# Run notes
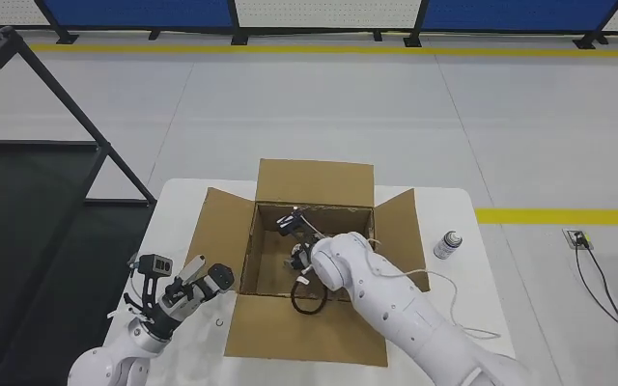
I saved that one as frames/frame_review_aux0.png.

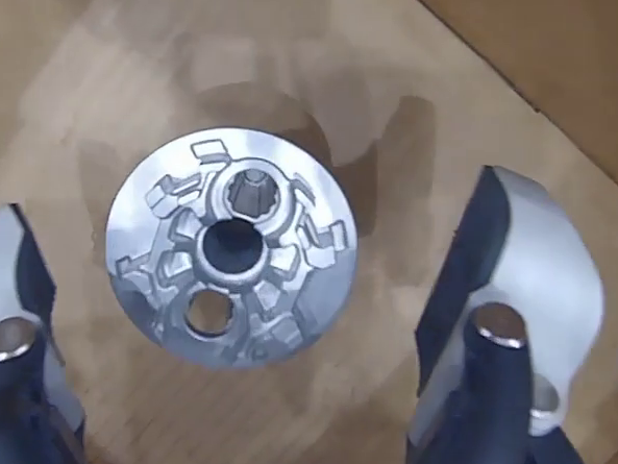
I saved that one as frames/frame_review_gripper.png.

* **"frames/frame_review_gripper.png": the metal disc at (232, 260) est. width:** 6.0 centimetres
